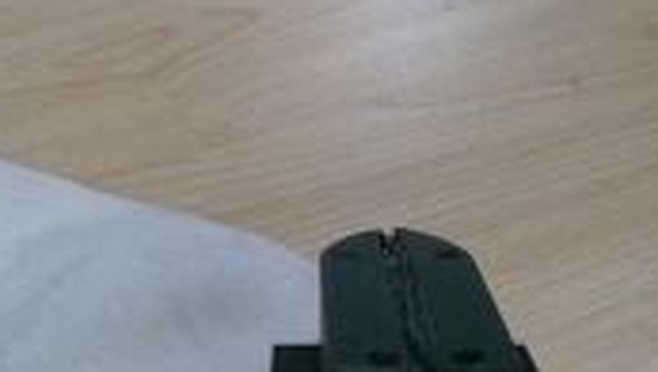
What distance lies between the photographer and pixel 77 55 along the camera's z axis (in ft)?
0.765

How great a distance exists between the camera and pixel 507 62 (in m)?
0.242

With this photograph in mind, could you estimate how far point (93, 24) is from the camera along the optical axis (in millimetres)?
242

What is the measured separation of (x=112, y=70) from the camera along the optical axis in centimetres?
22.9

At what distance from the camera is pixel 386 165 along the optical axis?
0.697 feet

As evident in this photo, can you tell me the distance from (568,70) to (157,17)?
0.395 ft

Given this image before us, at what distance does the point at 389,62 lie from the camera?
0.239 m

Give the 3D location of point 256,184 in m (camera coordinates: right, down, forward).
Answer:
(-0.018, 0.000, 0.205)

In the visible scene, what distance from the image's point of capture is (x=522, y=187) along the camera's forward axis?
21.0 centimetres

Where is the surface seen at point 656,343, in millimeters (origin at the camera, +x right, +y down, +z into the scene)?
(72, 35, 182)

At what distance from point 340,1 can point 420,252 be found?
0.162m

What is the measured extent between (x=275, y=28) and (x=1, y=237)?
0.344ft

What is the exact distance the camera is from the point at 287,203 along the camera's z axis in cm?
20.2

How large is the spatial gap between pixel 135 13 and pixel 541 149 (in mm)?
124

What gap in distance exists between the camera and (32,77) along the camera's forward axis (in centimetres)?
22.6

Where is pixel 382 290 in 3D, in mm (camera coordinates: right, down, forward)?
(6, 12, 95)

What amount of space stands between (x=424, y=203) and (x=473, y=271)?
106 mm

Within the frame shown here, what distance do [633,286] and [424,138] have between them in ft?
0.210
